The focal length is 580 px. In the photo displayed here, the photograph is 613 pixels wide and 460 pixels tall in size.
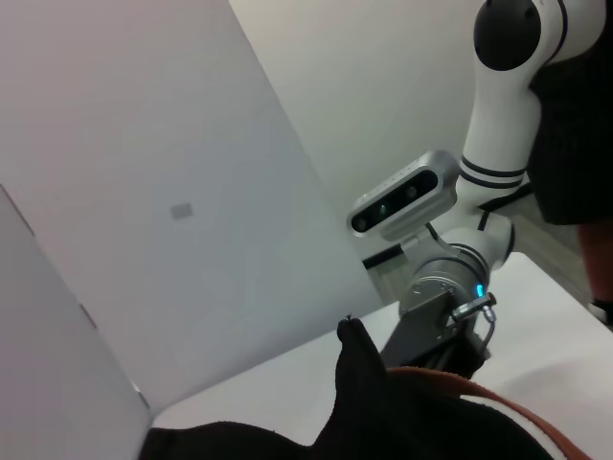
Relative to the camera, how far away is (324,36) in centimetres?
234.0

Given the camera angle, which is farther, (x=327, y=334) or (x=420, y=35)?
(x=420, y=35)

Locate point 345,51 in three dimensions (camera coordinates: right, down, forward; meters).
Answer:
(0.182, -0.732, 2.361)

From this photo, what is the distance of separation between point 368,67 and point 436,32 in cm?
30.4

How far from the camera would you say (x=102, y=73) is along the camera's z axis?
816 millimetres

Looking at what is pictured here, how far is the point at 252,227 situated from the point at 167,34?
0.297m

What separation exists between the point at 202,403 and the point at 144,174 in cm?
35.0

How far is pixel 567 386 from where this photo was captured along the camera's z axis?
1.810 ft

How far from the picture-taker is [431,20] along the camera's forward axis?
92.79 inches

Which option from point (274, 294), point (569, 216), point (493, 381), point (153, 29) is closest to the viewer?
point (493, 381)

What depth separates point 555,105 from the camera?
1.125 meters

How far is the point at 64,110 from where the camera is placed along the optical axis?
822 millimetres

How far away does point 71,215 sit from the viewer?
852mm

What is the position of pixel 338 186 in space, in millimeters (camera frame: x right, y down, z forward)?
(166, -200, 2507)

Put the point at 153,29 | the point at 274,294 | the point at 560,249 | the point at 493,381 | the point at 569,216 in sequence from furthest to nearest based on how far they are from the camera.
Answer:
the point at 560,249 → the point at 569,216 → the point at 274,294 → the point at 153,29 → the point at 493,381

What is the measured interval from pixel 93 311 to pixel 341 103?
173.4 cm

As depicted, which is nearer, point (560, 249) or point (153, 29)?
point (153, 29)

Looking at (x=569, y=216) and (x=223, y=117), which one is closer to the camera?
(x=223, y=117)

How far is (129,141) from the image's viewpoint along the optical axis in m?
0.838

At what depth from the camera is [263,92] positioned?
2.762 feet

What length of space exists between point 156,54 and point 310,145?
165.3 cm

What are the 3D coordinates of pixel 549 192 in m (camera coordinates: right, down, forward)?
(0.513, -0.084, 1.211)

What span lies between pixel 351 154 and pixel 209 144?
1.678m
